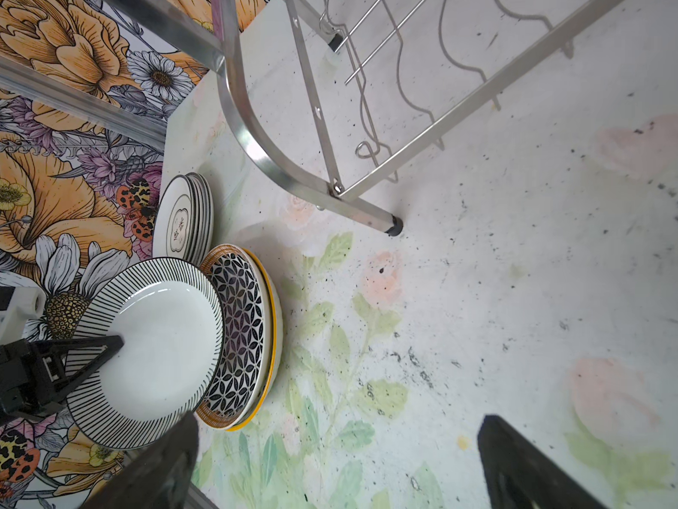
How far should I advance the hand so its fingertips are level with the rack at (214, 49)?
The approach depth from the fingertips to the rack at (214, 49) is about 135 mm.

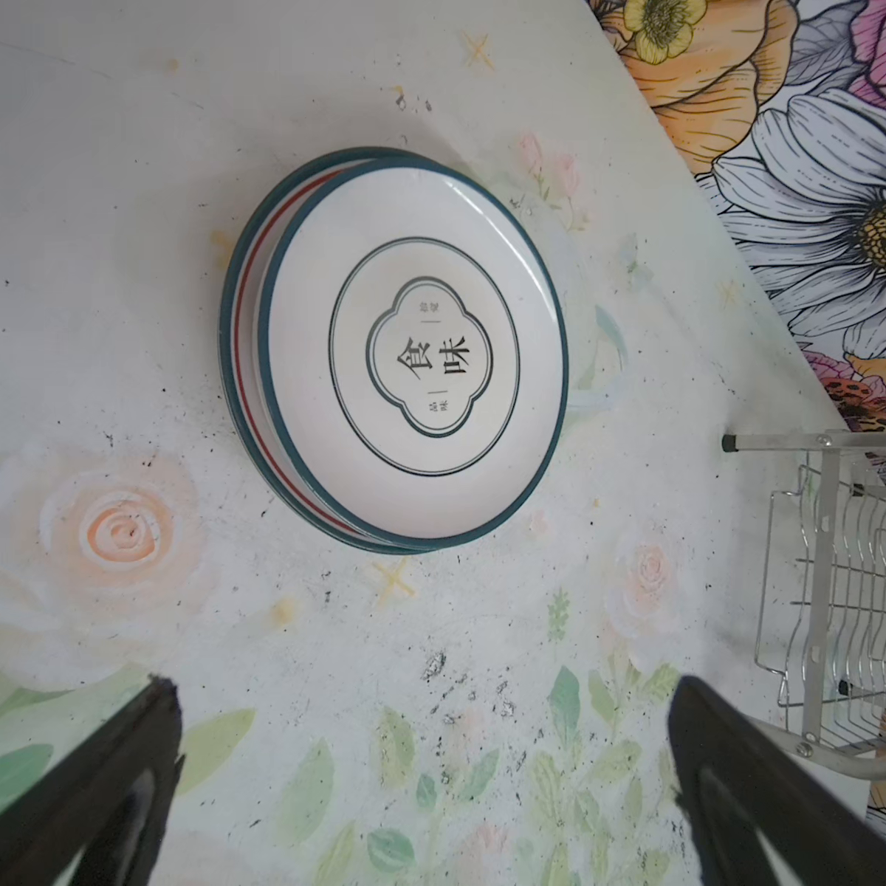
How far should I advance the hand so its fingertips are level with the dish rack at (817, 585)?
The approach depth from the fingertips to the dish rack at (817, 585) is about 240 mm.

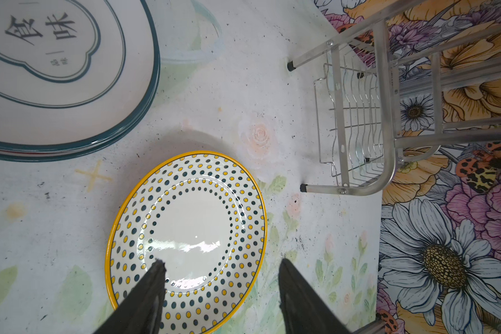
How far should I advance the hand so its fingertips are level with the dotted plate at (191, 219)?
The approach depth from the fingertips to the dotted plate at (191, 219) is about 135 mm.

